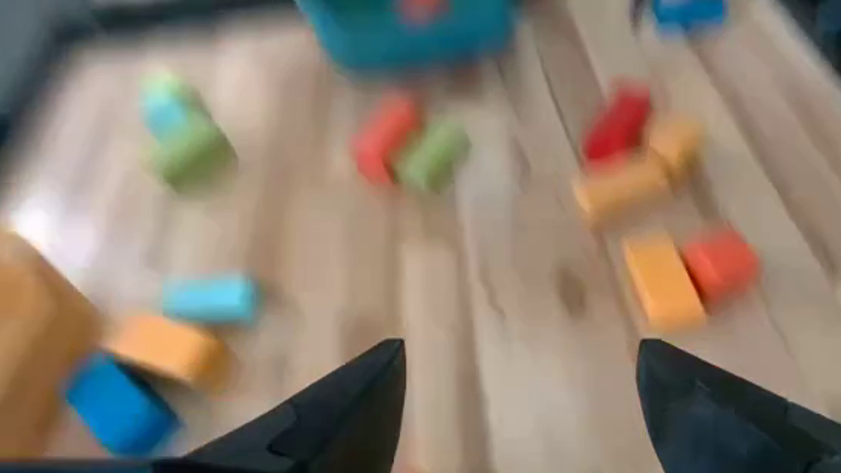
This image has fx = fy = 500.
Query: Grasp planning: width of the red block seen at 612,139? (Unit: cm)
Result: approx. 3.3 centimeters
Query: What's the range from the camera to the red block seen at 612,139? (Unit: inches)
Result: approx. 13.6 inches
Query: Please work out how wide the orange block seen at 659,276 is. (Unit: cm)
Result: approx. 3.1 centimeters
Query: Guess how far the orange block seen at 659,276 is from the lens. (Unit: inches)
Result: approx. 11.8 inches
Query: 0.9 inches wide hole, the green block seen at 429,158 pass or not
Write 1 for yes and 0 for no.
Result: 0
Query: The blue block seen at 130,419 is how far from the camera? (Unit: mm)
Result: approx. 270 millimeters
